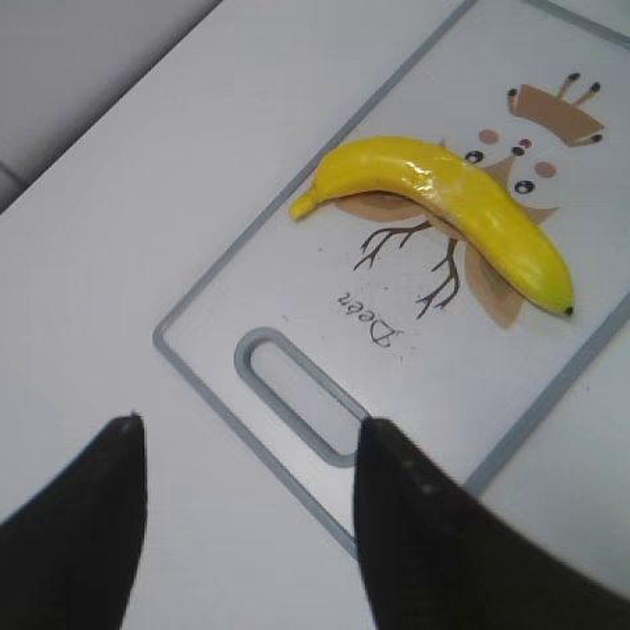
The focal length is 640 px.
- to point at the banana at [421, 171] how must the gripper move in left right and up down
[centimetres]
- right: 11.3 cm, up: 0.2 cm
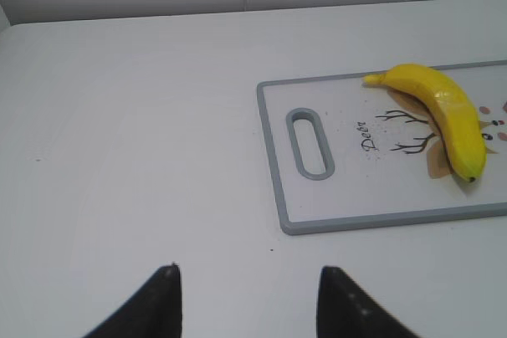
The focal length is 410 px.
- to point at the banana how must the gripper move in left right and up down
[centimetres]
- right: 21.8 cm, up: 0.4 cm
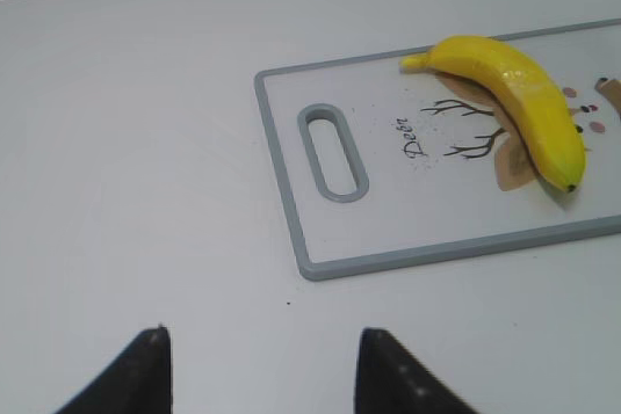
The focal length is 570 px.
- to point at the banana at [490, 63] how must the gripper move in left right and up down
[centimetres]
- right: 19.0 cm, up: 2.8 cm
